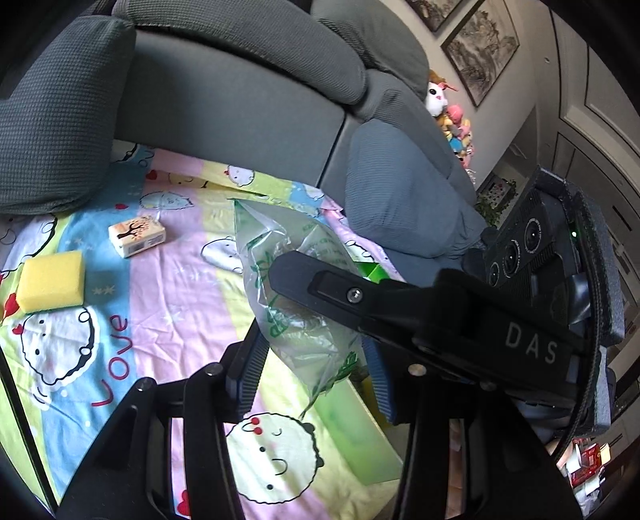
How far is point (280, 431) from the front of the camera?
194mm

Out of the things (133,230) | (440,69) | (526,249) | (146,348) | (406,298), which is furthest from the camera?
(440,69)

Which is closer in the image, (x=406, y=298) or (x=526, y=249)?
(x=406, y=298)

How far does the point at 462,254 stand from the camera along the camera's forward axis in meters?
1.33

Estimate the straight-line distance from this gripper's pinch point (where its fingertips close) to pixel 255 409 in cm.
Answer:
14.5

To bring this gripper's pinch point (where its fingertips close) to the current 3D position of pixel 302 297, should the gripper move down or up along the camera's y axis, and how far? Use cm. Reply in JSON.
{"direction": "up", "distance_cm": 2.2}

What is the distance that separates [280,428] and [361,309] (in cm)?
19.9

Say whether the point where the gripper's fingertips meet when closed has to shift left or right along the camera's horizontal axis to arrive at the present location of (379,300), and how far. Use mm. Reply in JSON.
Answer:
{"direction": "right", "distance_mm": 18}

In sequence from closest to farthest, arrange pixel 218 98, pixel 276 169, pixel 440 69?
pixel 218 98
pixel 276 169
pixel 440 69

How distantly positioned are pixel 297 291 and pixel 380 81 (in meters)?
0.79

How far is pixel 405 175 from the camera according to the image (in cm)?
63.9

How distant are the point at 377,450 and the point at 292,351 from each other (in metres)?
0.16

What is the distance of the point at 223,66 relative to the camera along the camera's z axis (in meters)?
0.39

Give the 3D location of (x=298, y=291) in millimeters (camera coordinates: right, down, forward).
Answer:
(-8, 11, 88)

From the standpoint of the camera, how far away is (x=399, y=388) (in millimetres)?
68

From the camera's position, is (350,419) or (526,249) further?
(350,419)

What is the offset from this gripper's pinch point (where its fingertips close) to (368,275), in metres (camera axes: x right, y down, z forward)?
(0.086, -0.010, 0.292)

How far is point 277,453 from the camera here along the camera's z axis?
17.2 cm

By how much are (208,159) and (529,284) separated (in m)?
0.59

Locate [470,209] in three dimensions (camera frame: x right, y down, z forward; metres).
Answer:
(0.887, -0.304, 1.229)

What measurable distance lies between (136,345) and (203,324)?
83 mm

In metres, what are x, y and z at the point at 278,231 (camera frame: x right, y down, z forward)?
(-0.018, -0.013, 0.108)

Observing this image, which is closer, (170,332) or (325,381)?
(325,381)

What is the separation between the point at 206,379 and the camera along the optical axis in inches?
2.77

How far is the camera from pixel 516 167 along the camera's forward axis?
3301 millimetres

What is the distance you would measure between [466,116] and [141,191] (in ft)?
5.53

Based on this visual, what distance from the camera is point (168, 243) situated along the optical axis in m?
0.31
